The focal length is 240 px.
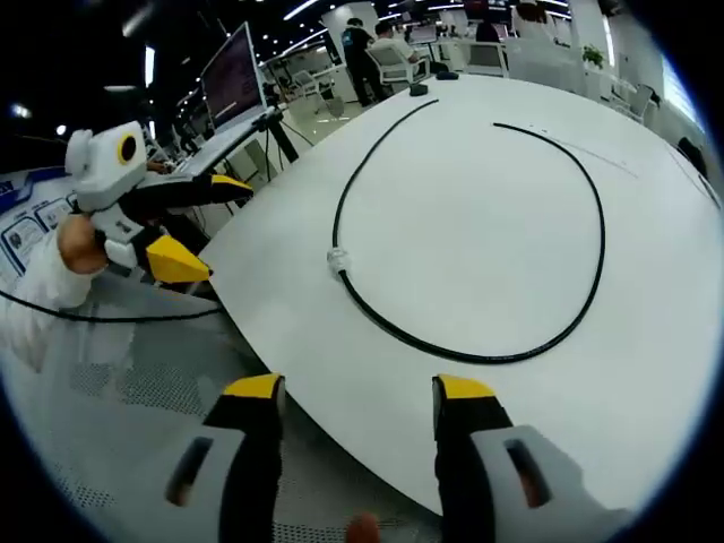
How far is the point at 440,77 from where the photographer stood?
2.240 ft

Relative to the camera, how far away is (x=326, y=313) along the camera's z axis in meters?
0.244

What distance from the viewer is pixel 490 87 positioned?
1.744ft

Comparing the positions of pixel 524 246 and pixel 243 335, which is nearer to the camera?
pixel 524 246

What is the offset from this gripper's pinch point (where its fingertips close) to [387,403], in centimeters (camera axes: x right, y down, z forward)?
(1.7, 4.5, 4.9)

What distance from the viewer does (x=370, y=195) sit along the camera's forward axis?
33.9cm

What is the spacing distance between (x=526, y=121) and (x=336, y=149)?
0.444m

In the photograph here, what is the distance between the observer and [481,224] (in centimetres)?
24.4

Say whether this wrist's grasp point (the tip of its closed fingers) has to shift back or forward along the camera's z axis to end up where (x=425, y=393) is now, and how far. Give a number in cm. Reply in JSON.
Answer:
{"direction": "forward", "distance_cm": 4.4}

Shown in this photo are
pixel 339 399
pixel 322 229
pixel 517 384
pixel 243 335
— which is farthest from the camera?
pixel 322 229

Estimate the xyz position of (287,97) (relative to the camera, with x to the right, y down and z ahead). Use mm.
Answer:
(-1822, -4348, 4561)

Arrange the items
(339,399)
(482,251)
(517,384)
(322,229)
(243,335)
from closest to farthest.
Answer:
(517,384), (339,399), (482,251), (243,335), (322,229)

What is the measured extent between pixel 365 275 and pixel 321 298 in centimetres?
5.4

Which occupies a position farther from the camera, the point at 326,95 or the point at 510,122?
the point at 326,95

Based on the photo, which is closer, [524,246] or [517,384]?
[517,384]

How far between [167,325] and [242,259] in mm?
170

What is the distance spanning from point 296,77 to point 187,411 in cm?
493.2

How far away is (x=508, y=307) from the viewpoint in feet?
0.603

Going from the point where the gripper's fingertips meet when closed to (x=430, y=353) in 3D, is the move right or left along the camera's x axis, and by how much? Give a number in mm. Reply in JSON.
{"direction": "right", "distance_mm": 54}

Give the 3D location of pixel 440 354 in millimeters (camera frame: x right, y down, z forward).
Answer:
(66, 68, 184)

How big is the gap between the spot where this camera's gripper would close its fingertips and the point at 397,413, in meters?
0.070

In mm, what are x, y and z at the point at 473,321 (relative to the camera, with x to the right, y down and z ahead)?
(98, 43, 189)

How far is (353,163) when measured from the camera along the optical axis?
0.418 meters

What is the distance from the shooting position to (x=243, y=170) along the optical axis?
2.096 meters

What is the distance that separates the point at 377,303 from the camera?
23.3 cm

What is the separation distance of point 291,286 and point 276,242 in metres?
0.101

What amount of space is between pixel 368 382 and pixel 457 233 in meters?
0.181
